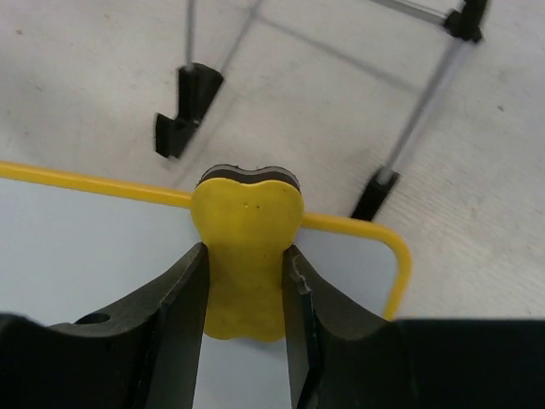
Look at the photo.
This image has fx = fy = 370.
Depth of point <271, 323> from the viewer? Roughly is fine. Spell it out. fifteen centimetres
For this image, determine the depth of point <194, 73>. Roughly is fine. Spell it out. twenty-five centimetres
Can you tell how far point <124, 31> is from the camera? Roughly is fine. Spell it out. thirty-two centimetres
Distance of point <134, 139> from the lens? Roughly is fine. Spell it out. thirty centimetres
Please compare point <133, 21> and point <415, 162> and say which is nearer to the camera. point <415, 162>
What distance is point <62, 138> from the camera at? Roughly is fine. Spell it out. thirty-two centimetres
